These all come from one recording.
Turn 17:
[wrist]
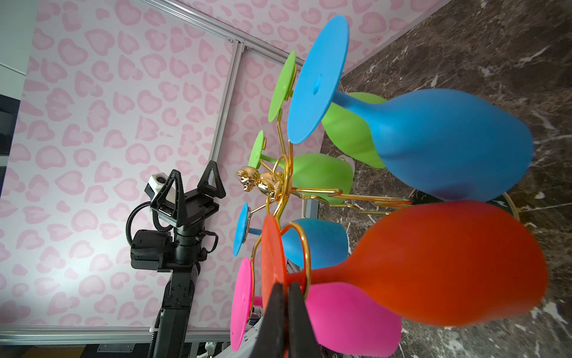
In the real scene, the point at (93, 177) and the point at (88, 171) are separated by 23 mm, point to point.
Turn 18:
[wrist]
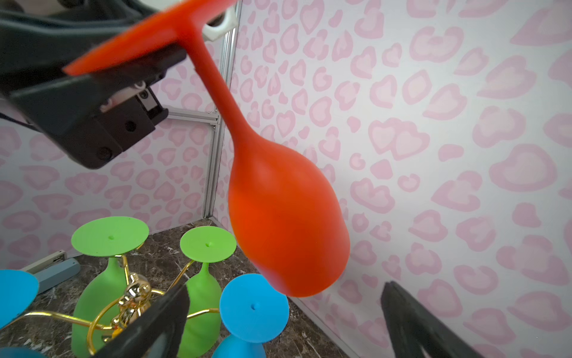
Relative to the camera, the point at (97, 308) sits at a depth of 257 mm.
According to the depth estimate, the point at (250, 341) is 185 mm from the camera.
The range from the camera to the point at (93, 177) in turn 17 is 647 mm.
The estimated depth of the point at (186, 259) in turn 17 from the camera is 428 mm.
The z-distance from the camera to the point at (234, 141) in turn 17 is 765 mm.
